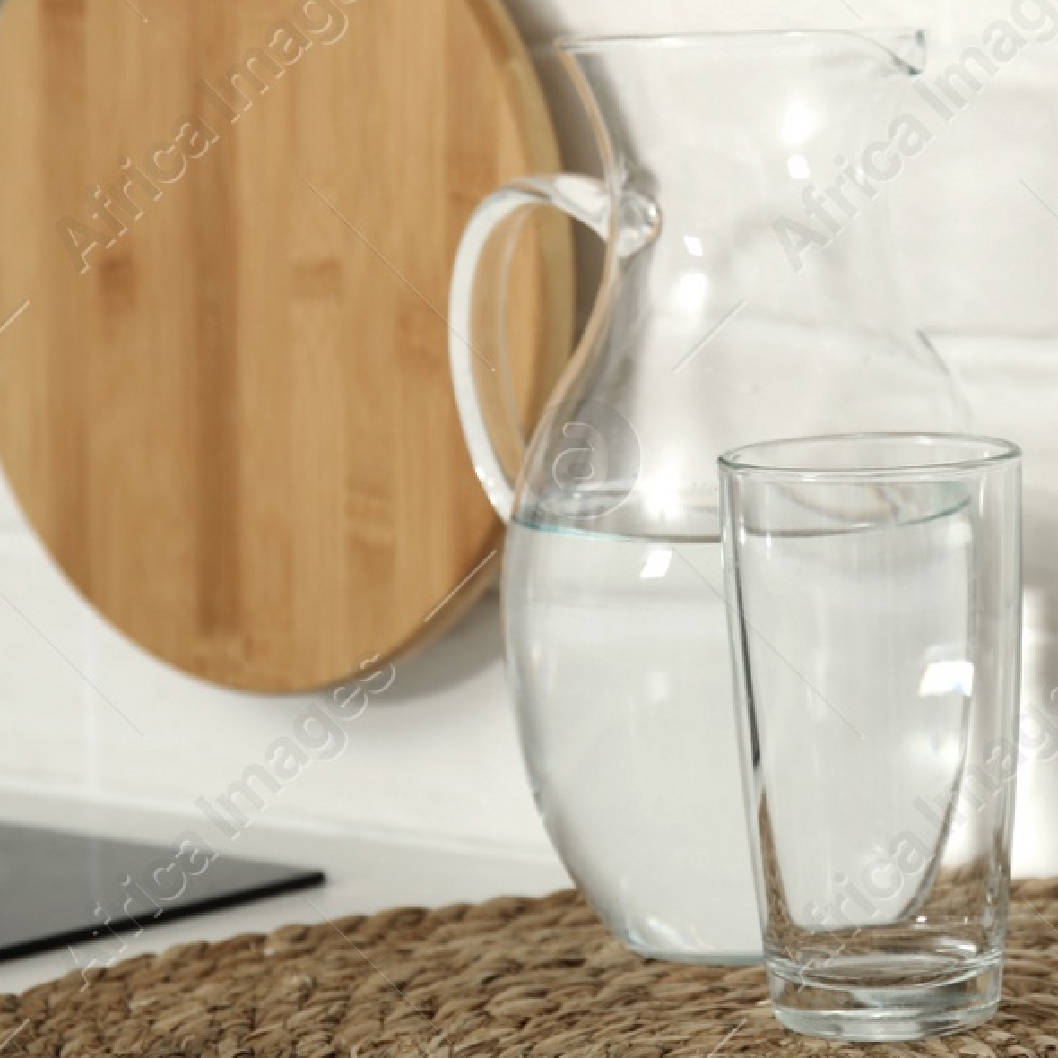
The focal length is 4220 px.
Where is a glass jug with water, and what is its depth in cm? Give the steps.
Position in the image: (662, 411)
Endpoints: (619, 936), (755, 40)
Apparent size = √((755 - 619)² + (936 - 40)²) = 906 px
Physical size ≈ 22.4 cm
Distance = focal length · physical size / apparent size = 4220 · 22.4 / 906 = 104.3 cm
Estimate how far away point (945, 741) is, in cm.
98.8
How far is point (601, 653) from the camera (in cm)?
103.7
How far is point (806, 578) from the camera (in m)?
0.977
